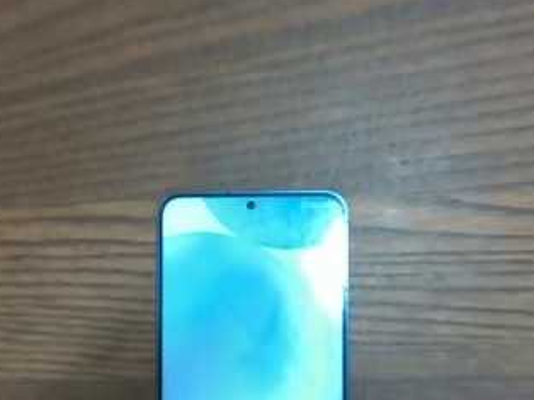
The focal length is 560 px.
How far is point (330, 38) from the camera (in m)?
0.226
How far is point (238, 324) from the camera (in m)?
0.218
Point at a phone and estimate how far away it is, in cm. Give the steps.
Location: (254, 251)
Opposite edges: (159, 384), (346, 384)
Apparent size = 346 - 159 = 187 px
Actual size ≈ 7.4 cm
Depth = focal length · actual size / apparent size = 560 · 7.4 / 187 = 22.2 cm
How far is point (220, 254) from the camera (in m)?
0.219
